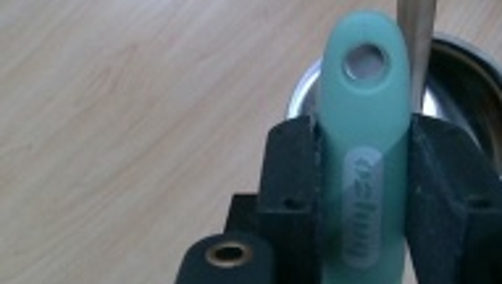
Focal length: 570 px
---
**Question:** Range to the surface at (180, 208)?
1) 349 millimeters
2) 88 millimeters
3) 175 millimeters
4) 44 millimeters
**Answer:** 1) 349 millimeters

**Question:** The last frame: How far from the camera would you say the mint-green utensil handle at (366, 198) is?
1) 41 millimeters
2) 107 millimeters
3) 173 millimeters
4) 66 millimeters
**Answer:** 2) 107 millimeters

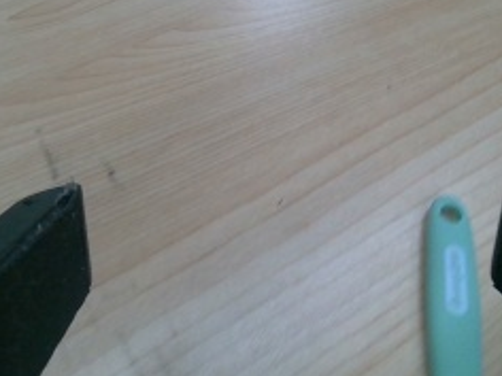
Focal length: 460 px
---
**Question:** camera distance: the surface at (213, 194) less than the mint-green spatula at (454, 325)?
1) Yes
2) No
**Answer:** 2) No

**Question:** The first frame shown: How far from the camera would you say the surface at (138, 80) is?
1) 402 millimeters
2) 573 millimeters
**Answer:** 1) 402 millimeters

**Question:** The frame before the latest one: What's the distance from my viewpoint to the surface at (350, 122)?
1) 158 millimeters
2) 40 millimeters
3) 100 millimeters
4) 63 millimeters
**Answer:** 3) 100 millimeters

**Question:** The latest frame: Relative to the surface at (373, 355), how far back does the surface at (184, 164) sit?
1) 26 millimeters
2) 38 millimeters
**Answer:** 2) 38 millimeters

